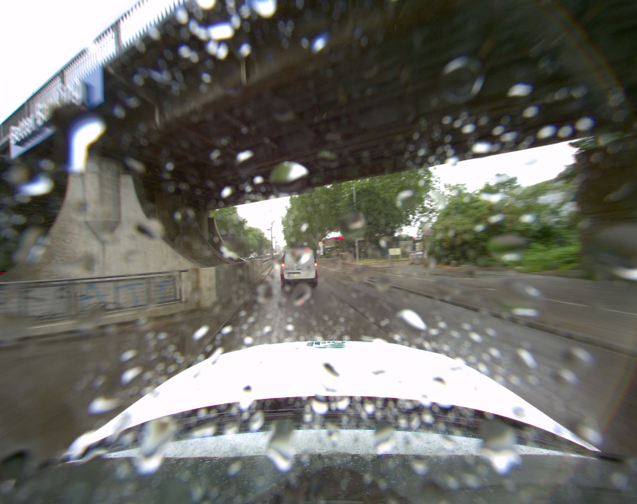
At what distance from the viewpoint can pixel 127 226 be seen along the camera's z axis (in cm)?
803

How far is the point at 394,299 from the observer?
306 inches

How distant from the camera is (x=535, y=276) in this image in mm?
10081

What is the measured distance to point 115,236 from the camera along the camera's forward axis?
7939mm

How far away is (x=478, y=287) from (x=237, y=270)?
8.94m

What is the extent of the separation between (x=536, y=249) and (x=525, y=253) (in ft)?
3.46

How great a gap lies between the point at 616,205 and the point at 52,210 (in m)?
31.2

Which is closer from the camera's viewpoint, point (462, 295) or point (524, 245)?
point (462, 295)

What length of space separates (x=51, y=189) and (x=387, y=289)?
18.6 meters

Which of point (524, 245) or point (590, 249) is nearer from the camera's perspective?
point (590, 249)

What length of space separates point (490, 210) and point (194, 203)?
20.0 metres

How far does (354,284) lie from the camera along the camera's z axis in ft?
39.5

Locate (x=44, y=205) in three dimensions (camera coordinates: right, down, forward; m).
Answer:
(-18.84, -3.02, 16.10)

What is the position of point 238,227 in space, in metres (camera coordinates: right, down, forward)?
(-26.15, -7.06, 73.97)

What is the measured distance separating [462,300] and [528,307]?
153 centimetres

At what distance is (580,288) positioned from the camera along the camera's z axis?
24.1ft

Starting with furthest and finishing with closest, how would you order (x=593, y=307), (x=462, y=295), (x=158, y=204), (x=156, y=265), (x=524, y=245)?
(x=524, y=245)
(x=158, y=204)
(x=156, y=265)
(x=462, y=295)
(x=593, y=307)

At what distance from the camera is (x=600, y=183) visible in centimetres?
829

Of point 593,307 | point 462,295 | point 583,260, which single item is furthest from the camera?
point 583,260

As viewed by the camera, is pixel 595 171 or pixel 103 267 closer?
pixel 103 267

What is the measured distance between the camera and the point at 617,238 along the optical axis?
794 cm

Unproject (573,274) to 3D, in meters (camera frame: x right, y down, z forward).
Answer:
(9.74, 0.90, 9.28)

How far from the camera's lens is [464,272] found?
13713mm
